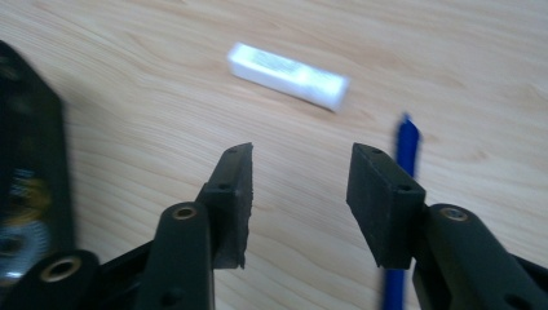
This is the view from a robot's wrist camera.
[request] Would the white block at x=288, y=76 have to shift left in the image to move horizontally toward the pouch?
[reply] yes
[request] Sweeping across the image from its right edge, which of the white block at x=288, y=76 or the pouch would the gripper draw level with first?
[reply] the white block
